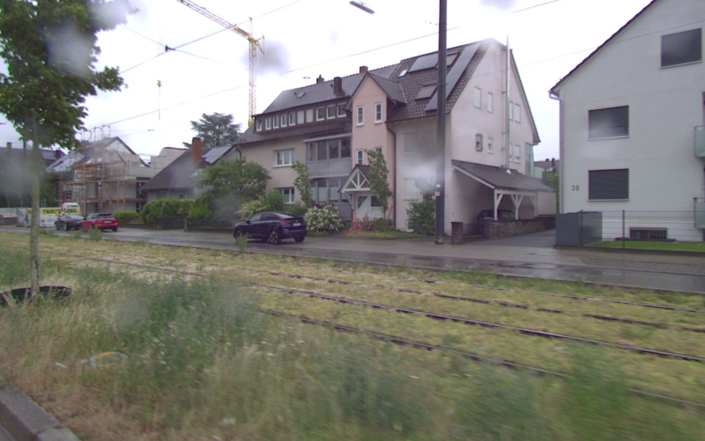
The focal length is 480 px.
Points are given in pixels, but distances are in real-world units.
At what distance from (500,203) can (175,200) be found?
3261cm

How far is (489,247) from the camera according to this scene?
65.2 feet

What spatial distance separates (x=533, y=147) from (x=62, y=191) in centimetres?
6052

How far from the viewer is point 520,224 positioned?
26592 mm

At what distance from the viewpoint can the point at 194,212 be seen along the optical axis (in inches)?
1443

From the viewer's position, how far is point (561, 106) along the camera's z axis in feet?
76.4

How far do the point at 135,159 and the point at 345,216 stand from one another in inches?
1560

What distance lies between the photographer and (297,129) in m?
35.4

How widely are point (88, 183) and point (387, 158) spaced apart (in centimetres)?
4058

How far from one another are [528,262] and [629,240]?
27.3ft

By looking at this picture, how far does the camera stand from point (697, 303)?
8.00 meters

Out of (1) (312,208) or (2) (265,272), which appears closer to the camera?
(2) (265,272)

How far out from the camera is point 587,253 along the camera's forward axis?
55.4 ft

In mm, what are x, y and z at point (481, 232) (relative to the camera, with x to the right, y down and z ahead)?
(6330, 551, 23556)

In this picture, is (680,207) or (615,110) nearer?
(680,207)

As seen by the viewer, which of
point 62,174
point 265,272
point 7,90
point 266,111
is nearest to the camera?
point 7,90

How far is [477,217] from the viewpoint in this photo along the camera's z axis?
96.4 feet

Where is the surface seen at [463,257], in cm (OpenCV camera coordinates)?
(385, 124, 1665)

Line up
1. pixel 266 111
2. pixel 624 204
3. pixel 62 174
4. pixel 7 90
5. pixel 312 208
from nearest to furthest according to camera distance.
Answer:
pixel 7 90, pixel 624 204, pixel 312 208, pixel 266 111, pixel 62 174

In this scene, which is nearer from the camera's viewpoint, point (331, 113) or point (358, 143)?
point (358, 143)

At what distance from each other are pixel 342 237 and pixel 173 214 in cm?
1901

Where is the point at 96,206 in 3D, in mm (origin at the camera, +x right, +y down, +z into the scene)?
(-31410, -1645, 59394)

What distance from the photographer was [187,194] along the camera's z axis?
45074 millimetres
